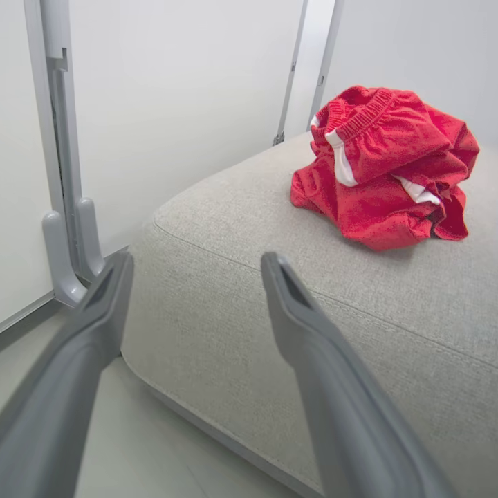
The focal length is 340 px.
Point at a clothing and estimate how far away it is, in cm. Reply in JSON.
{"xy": [381, 166], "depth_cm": 30.9}
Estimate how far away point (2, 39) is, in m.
0.44
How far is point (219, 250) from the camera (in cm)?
36.1
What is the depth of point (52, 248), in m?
0.63
